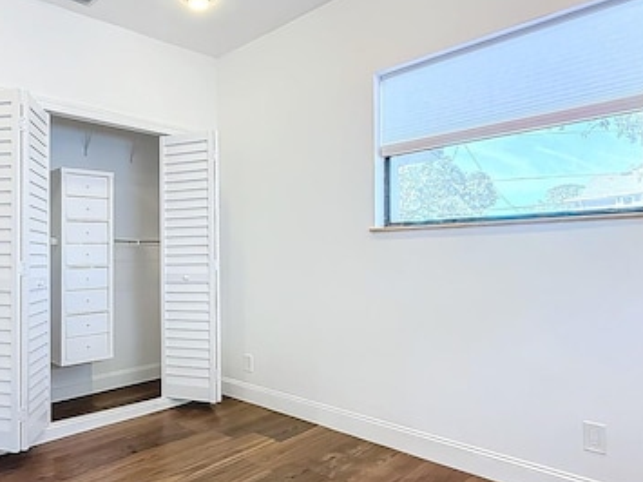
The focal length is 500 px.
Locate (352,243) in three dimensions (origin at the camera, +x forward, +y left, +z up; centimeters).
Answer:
(315, -17, -3)

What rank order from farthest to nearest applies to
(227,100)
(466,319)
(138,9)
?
(227,100), (138,9), (466,319)

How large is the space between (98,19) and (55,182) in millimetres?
1207

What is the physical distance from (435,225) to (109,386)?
119 inches

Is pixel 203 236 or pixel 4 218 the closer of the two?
pixel 4 218

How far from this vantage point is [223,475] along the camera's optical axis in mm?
2456

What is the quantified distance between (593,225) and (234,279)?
2.42m

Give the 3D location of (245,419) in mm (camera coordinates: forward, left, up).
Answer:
(3316, 537, -1235)

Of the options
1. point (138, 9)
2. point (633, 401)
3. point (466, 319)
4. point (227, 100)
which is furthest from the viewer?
point (227, 100)

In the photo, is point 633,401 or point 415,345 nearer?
point 633,401

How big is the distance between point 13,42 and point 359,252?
2.46 meters

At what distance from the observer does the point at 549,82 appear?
254 centimetres

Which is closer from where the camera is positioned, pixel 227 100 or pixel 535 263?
pixel 535 263

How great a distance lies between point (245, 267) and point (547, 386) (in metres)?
2.17

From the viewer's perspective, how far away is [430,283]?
2.81 meters

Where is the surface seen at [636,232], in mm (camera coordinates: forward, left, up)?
(2256, -1263, 22)

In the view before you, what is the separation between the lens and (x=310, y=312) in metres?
3.36

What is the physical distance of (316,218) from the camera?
11.0 ft

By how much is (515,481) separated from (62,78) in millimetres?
3461

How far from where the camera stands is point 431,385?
9.14ft

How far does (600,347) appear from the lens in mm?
2318

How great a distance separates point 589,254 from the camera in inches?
92.8

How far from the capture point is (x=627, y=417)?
2.25 m
